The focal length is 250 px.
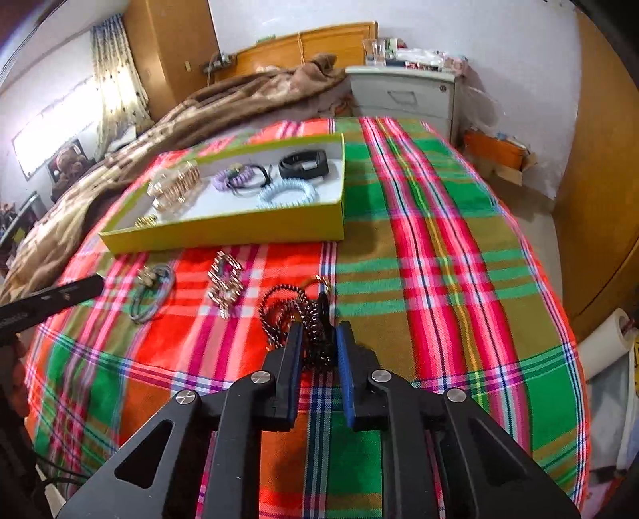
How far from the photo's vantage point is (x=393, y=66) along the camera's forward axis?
0.656m

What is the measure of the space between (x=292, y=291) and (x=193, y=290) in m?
0.080

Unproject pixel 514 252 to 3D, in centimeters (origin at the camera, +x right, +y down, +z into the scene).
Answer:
(15.5, -1.3, 14.8)

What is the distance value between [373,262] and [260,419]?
126 millimetres

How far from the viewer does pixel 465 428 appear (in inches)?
1.92

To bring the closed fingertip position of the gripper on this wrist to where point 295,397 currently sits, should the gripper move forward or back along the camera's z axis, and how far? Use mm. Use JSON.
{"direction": "back", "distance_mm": 57}

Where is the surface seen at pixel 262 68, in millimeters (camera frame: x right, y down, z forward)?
(-384, -1388, 1253)

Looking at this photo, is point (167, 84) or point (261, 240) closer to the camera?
point (261, 240)

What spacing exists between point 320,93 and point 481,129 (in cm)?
70.0

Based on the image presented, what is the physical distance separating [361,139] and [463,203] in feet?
0.612

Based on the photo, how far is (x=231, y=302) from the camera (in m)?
0.159

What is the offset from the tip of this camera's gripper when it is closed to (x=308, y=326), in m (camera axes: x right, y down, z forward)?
(-0.006, -0.005, 0.000)

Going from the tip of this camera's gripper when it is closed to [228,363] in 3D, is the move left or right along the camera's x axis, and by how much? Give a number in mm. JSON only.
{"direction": "left", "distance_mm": 53}

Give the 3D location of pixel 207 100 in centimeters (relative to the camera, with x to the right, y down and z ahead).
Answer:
(-66.7, -101.5, 111.6)

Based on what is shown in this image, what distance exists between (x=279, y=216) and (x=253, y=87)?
117.2cm

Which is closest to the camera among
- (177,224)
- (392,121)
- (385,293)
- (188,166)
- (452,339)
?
(452,339)

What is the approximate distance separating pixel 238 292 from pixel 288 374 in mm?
96

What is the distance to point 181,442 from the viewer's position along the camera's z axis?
0.148 ft

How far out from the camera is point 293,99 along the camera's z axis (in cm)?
62.3

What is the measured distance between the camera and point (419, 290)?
144 millimetres

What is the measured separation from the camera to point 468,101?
714 millimetres

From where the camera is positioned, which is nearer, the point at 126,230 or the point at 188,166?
the point at 126,230

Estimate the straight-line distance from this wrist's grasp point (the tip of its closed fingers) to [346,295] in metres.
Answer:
0.033

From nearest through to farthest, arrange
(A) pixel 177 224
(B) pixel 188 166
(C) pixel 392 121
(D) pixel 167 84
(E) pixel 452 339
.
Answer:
(E) pixel 452 339
(A) pixel 177 224
(B) pixel 188 166
(C) pixel 392 121
(D) pixel 167 84

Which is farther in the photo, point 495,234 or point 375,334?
point 495,234

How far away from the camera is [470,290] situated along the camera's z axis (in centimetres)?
13.7

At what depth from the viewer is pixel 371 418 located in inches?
2.48
